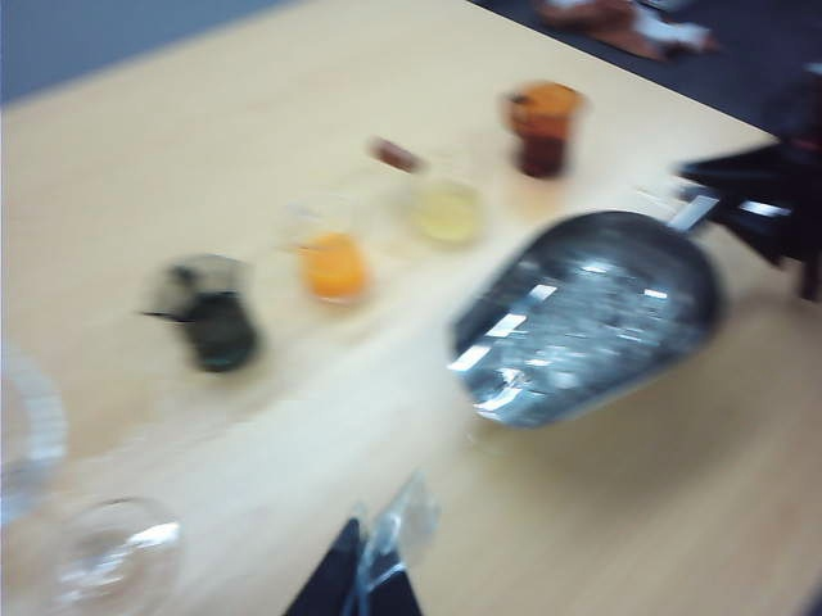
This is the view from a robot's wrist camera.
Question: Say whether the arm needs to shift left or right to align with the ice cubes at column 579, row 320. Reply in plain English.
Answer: For alignment with the ice cubes at column 579, row 320, the direction of travel is right.

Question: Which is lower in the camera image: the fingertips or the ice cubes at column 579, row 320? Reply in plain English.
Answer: In the camera image, the fingertips appear lower than the ice cubes at column 579, row 320.

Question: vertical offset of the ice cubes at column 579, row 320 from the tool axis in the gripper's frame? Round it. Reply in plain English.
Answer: For the arm to point straight at the ice cubes at column 579, row 320, its up/down shift in the gripper's own frame is 0.09 m down.

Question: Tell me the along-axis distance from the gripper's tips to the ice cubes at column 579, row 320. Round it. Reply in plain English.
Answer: Along the gripper's pointing direction, the ice cubes at column 579, row 320 lie ahead of the fingertips by 0.23 m.

